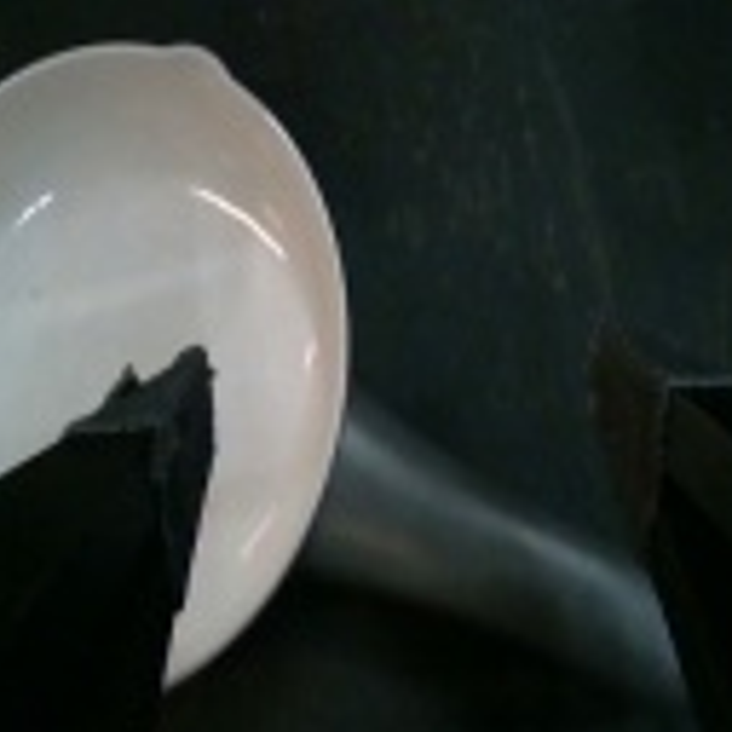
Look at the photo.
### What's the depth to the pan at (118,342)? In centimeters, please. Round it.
23 centimeters or so.

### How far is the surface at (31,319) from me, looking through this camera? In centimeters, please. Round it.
That's 23 centimeters.

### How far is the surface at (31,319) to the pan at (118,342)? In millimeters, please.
About 23 millimeters, straight-line.

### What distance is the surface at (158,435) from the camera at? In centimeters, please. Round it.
Around 12 centimeters.

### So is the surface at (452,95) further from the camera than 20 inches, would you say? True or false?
False

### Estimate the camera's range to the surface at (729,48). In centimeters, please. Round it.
The depth is 24 centimeters.

